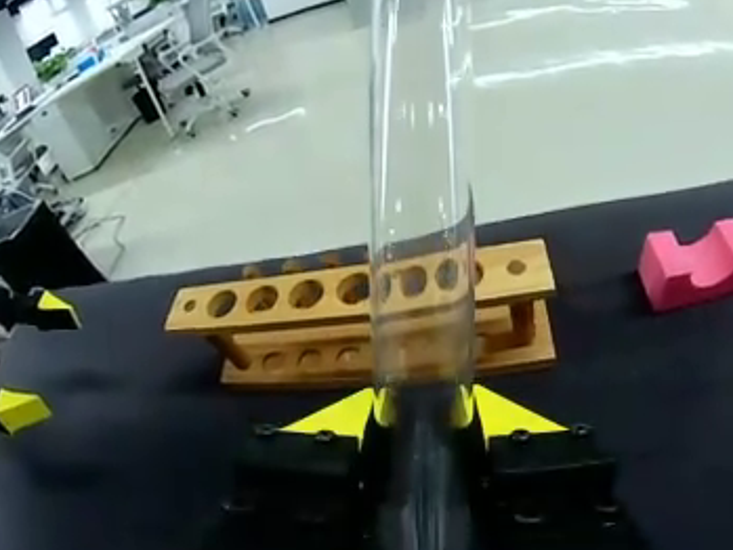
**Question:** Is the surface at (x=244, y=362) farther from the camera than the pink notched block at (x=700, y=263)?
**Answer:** yes

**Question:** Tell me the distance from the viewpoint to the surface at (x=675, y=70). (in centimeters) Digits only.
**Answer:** 186.0

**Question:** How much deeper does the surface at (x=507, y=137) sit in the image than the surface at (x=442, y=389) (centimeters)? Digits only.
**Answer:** 174.8

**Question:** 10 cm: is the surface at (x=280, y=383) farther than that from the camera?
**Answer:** yes

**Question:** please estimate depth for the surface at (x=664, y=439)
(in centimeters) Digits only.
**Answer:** 20.3

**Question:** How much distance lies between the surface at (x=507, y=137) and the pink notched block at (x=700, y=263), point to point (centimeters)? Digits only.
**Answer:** 175.5

